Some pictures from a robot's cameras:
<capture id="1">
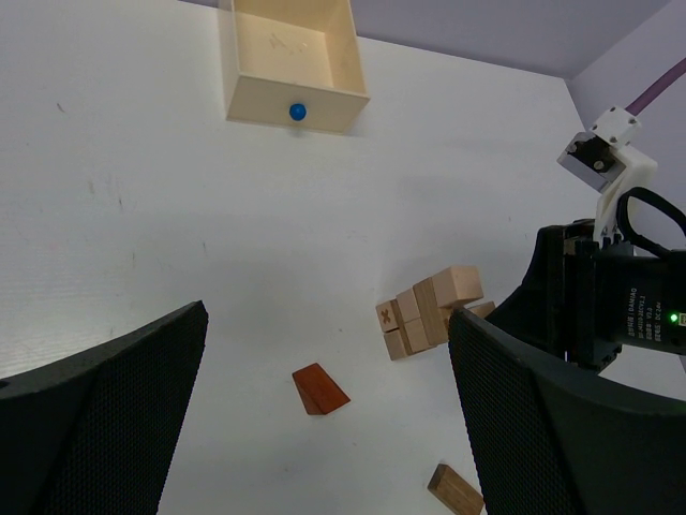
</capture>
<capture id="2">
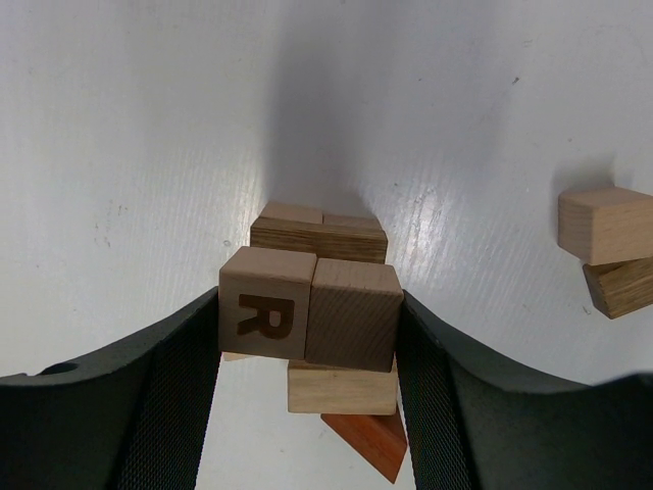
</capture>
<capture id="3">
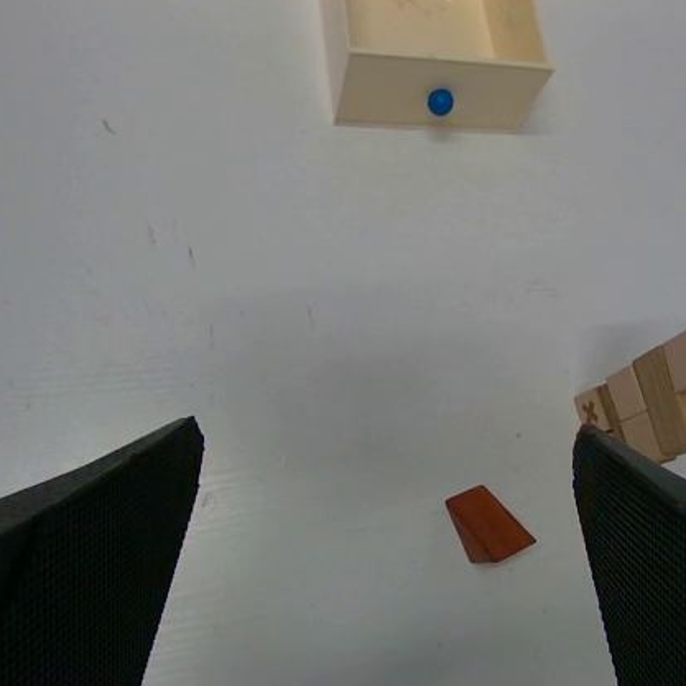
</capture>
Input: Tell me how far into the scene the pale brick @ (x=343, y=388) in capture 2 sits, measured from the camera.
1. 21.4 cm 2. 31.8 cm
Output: 1
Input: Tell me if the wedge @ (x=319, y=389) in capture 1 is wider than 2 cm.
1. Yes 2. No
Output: 1
